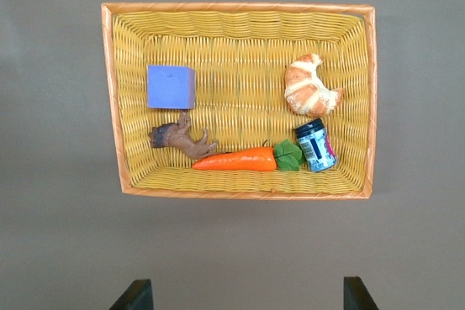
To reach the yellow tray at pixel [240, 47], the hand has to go left.
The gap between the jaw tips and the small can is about 36.6 cm.
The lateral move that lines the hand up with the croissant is 7.2 cm right.
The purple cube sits 38.8 cm from the gripper's fingertips.
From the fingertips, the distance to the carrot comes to 36.6 cm.
